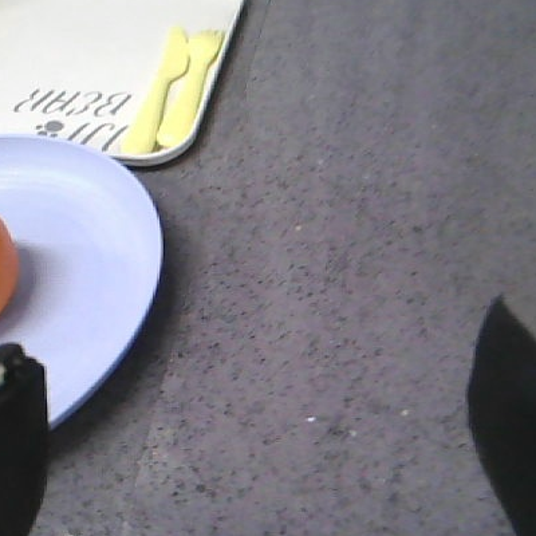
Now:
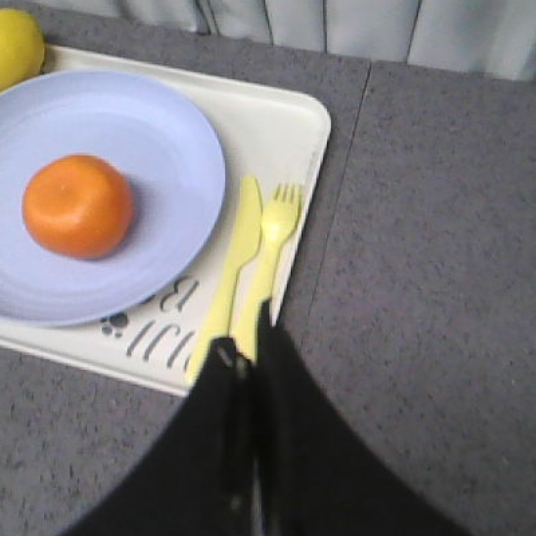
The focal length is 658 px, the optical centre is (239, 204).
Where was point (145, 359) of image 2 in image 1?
[81, 146]
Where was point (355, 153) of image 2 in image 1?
[272, 11]
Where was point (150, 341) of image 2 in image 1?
[85, 135]
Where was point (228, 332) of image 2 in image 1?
[160, 120]
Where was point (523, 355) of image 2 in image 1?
[437, 110]
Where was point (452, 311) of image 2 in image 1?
[369, 92]
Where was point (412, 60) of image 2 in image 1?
out of view
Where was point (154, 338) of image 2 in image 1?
[89, 133]
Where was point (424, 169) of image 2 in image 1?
[333, 14]
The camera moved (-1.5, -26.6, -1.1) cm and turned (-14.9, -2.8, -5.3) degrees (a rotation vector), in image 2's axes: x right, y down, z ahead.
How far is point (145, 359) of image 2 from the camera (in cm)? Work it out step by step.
Match in image 1: (81, 146)
Lens distortion: small
Corrected for the turn = (81, 146) rotated by (14.9, 2.8, 5.3) degrees = (121, -47)
Shift in y = -47 - 359 = -406 px
Pixels from centre = -47 - 204 = -251 px
Depth = (focal length * move down - pixels from centre * move ahead) / shift = (658 * (-26.6) - (-251) * (-1.1)) / (-406) = (-17502.8 - 276.1) / (-406) = -17778.9 / (-406) = 43.8 cm
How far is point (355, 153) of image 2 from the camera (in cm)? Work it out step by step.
Match in image 1: (272, 11)
Lens distortion: small
Corrected for the turn = (272, 11) rotated by (14.9, 2.8, 5.3) degrees = (339, -190)
Shift in y = -190 - 153 = -343 px
Pixels from centre = -190 - 204 = -394 px
Depth = (focal length * move down - pixels from centre * move ahead) / shift = (658 * (-26.6) - (-394) * (-1.1)) / (-343) = (-17502.8 - 433.4) / (-343) = -17936.2 / (-343) = 52.3 cm
